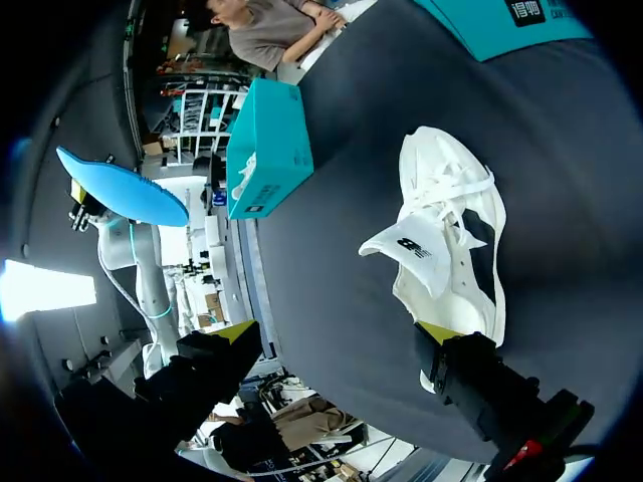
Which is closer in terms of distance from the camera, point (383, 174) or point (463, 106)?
point (463, 106)

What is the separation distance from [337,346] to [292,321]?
243 mm

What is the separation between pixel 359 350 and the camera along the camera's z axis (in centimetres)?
40.9

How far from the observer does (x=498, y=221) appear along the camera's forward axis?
175 millimetres

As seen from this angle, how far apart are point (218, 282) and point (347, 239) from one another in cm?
423.1

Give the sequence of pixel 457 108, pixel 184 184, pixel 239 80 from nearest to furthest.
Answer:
pixel 457 108, pixel 239 80, pixel 184 184

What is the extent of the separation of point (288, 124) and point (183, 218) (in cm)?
36.8

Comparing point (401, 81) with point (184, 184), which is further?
point (184, 184)

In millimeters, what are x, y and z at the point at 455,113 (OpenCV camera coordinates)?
(151, -170, 199)

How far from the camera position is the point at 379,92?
0.28 metres

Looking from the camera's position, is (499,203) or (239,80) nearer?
(499,203)

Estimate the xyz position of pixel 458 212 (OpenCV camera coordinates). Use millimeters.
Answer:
(104, -30, 158)

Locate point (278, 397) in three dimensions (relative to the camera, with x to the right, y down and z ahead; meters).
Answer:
(-1.324, 3.392, 3.765)

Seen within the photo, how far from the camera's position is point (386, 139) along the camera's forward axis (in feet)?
0.97

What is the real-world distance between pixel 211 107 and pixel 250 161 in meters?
3.61

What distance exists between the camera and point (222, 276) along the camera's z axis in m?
1.77

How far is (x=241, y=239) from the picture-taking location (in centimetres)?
121.1

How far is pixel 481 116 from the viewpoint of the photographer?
0.17 meters

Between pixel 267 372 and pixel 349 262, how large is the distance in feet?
6.79

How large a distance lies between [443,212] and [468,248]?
38 mm

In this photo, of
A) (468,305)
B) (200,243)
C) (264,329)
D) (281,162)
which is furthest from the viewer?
(200,243)

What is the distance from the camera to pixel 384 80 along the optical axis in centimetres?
26.9

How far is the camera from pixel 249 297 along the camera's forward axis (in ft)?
3.88
